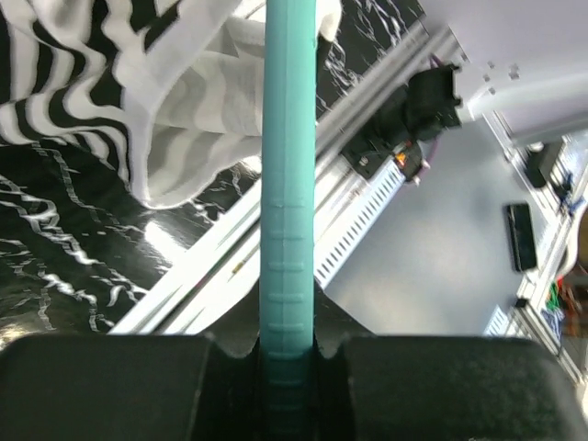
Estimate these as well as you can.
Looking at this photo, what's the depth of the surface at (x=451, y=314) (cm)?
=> It's about 63.6 cm away.
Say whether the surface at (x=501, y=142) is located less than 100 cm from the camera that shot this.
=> Yep
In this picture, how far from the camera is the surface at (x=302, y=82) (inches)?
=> It's about 2.7 in away.
